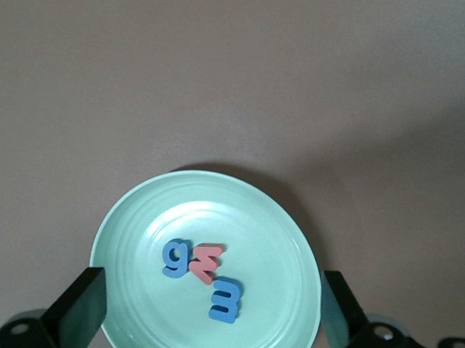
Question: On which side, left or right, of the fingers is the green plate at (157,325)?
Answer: left

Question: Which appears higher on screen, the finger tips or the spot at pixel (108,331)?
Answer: the finger tips

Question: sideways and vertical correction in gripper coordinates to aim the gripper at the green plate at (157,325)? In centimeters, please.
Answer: 6.3 centimeters to the left and 11.4 centimeters down

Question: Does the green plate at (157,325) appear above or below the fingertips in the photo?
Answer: below

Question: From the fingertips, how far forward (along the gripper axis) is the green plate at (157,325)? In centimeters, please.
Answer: roughly 16.0 centimeters

